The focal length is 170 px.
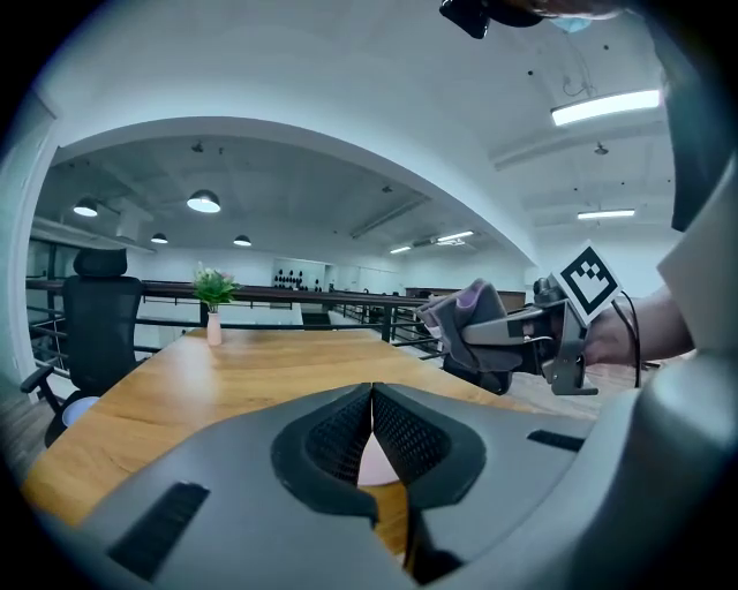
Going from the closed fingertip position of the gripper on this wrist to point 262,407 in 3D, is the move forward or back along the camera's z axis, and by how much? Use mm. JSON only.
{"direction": "forward", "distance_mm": 201}

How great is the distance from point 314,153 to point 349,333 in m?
3.26

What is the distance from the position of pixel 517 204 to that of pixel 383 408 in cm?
478.7

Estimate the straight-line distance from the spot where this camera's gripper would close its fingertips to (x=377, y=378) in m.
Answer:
0.47

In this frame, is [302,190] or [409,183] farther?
[302,190]

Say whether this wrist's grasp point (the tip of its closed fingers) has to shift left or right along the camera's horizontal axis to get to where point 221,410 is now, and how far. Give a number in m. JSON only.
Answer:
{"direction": "left", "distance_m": 0.313}

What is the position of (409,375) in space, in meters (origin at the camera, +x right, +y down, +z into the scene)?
(0.148, 0.277, 0.571)

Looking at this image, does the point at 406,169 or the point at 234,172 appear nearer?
the point at 406,169

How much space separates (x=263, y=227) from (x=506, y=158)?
588.4cm

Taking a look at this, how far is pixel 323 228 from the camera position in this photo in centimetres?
509.0

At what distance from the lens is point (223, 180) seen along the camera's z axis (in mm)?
2703

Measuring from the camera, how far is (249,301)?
0.95 m

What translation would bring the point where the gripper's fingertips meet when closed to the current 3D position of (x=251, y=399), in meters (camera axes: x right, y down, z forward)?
(-0.278, 0.187, 0.217)

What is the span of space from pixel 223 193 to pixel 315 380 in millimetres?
5015

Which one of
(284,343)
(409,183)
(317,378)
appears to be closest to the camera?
(317,378)

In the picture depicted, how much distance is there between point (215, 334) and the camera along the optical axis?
561mm

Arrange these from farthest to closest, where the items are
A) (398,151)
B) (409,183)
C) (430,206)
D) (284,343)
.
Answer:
(430,206)
(409,183)
(398,151)
(284,343)

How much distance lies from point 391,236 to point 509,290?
3.89 metres

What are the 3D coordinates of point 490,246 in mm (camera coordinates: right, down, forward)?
(3876, -1594, 4721)

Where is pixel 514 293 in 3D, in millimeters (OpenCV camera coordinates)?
(3944, -83, 3860)

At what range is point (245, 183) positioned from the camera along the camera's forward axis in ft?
9.78

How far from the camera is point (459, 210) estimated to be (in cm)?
200.7

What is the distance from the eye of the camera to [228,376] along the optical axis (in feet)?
1.28

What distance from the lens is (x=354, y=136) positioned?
45.73 inches

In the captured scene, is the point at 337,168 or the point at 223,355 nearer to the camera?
the point at 223,355

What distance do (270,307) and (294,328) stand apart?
212.66 inches

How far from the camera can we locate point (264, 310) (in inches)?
205.70
